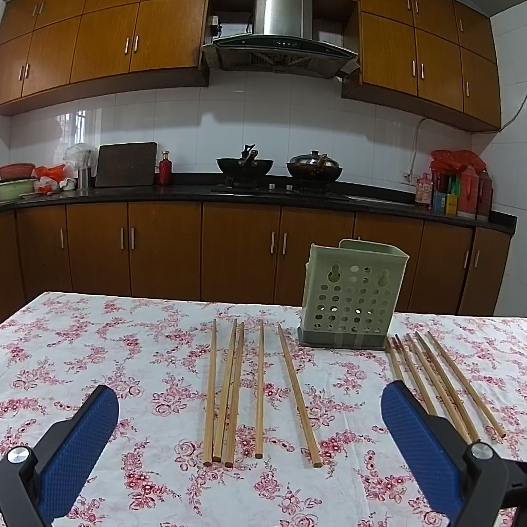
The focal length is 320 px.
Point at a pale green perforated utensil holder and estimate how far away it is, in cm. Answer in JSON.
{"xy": [354, 296], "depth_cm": 40.2}
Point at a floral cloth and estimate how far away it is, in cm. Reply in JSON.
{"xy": [56, 373], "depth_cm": 31.7}
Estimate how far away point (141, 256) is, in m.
1.544
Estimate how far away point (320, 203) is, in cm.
147.1
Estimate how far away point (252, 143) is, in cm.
187.5
